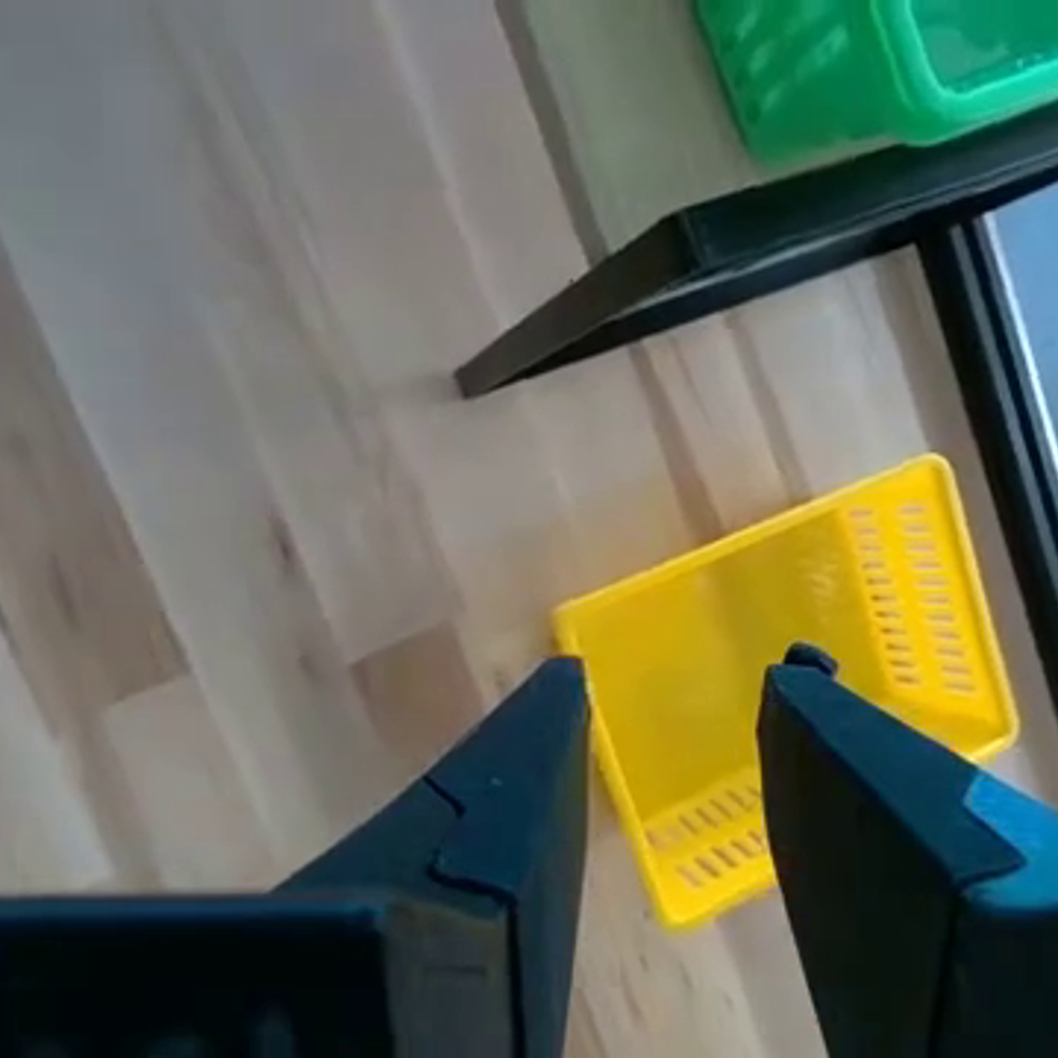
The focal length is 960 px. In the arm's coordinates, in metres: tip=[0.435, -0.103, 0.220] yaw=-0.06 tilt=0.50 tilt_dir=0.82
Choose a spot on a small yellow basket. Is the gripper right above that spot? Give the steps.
Small yellow basket: pixel (727, 653)
Going straight down, the gripper lands at: (402, 594)
Gap right in the image ≈ 0.125 m
Gap up in the image ≈ -0.024 m
Image right, in the arm's axes = (cos(yaw), sin(yaw)) = (cos(-0.06), sin(-0.06)) = (0.998, -0.060)
Image up, in the arm's axes = (-sin(yaw), cos(yaw)) = (0.060, 0.998)
Move = gap right · image right + gap up · image up = 0.125 · (0.998, -0.060) + (-0.024) · (0.060, 0.998) = (0.123, -0.031) m
New position = tip + move = (0.435, -0.103) + (0.123, -0.031) = (0.558, -0.134) m
Length of the move = √(0.123² + (-0.031)²) = 0.127 m
Lined up (within 0.02 m)? 0.127 ≥ 0.02, so no
